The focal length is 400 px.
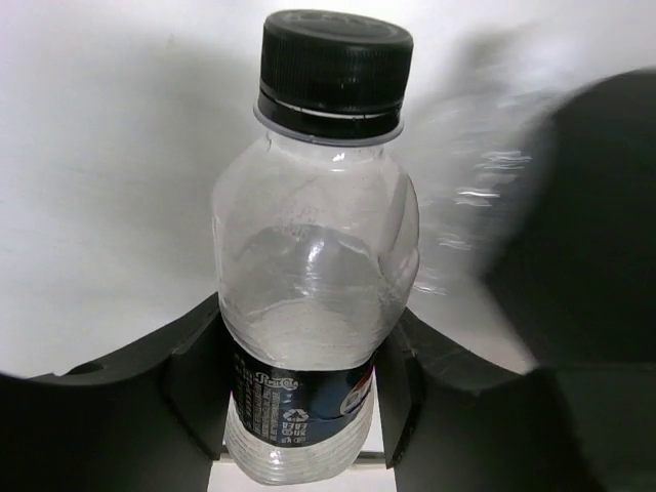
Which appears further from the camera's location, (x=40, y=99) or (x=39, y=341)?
(x=39, y=341)

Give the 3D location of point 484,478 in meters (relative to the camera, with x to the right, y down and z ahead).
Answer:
(0.020, 0.028, 0.048)

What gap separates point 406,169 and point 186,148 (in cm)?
11.9

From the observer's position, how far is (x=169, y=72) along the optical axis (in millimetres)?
180

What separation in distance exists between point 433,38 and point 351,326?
161 millimetres

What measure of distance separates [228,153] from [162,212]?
0.164ft

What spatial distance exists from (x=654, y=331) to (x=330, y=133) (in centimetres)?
17.7

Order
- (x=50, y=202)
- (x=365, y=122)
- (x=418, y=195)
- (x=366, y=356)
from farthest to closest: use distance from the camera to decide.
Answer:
(x=418, y=195) → (x=50, y=202) → (x=366, y=356) → (x=365, y=122)

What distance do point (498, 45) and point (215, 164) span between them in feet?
0.505

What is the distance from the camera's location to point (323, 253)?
0.082m

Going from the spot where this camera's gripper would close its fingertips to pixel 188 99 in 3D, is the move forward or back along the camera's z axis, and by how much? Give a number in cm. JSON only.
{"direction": "forward", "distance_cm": 3.8}

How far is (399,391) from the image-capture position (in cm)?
8.3

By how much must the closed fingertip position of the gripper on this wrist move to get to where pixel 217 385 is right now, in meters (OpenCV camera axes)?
(-0.022, 0.020, -0.041)

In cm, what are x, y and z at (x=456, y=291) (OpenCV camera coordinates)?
(9.9, 3.0, 29.2)

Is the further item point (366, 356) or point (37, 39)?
point (37, 39)

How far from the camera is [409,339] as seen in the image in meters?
0.092

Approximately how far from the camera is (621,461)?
2.8cm

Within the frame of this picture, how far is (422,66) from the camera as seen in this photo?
0.198 m

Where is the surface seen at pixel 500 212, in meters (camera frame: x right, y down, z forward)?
(0.115, -0.024, 0.256)

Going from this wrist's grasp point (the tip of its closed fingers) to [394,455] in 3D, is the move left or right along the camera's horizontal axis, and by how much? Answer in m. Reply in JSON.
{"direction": "right", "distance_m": 0.022}

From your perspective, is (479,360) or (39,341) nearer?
(479,360)

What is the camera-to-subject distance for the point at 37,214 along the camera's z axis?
20.6cm

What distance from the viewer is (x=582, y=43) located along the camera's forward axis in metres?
0.205

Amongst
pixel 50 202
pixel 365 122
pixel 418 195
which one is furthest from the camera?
pixel 418 195

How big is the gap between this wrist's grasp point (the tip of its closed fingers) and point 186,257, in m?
0.114

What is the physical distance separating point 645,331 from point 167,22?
24.5 centimetres

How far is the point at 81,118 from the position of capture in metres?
0.184
